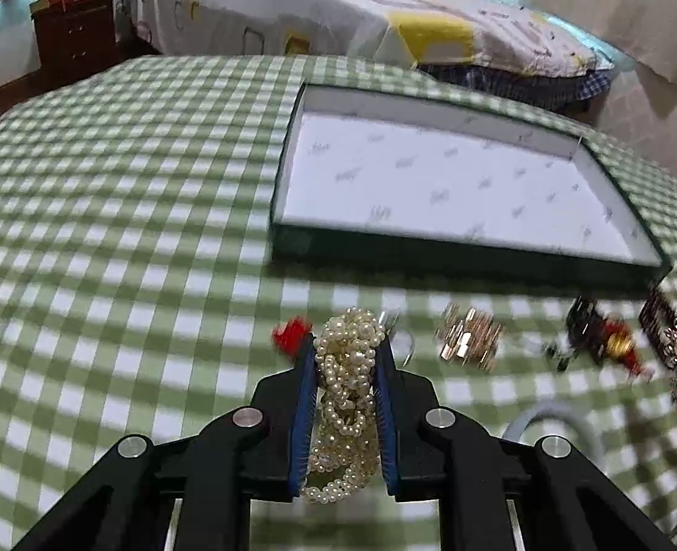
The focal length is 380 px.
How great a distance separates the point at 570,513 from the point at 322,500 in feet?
0.285

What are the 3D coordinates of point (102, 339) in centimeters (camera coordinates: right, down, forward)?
(-13.2, 3.7, 17.9)

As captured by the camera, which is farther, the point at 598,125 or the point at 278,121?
the point at 598,125

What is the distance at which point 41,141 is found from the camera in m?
0.295

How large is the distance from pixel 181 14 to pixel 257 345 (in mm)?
1338

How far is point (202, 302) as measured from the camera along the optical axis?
0.206 meters

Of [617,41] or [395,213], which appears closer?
[395,213]

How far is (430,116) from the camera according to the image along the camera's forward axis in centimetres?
36.2

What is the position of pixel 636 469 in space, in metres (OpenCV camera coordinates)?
(0.183, 0.125, 0.156)

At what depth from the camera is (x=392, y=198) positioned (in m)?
0.285

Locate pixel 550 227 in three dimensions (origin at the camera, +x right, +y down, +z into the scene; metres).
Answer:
(0.185, -0.040, 0.291)

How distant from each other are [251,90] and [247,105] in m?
0.041

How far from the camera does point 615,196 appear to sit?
1.024 ft

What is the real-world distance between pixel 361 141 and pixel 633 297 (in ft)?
0.943

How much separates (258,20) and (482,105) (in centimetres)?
59.5

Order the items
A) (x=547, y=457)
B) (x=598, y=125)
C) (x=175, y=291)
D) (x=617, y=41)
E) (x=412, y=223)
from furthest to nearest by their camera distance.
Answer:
(x=598, y=125) → (x=617, y=41) → (x=412, y=223) → (x=175, y=291) → (x=547, y=457)

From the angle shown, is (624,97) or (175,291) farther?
(624,97)

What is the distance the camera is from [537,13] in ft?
4.221

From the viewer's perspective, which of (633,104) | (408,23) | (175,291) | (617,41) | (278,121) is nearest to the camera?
(175,291)

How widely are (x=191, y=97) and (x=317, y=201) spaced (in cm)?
23.2

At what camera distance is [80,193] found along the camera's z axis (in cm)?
24.9

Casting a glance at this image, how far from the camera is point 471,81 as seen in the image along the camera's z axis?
0.662 m

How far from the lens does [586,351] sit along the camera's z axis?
0.694ft
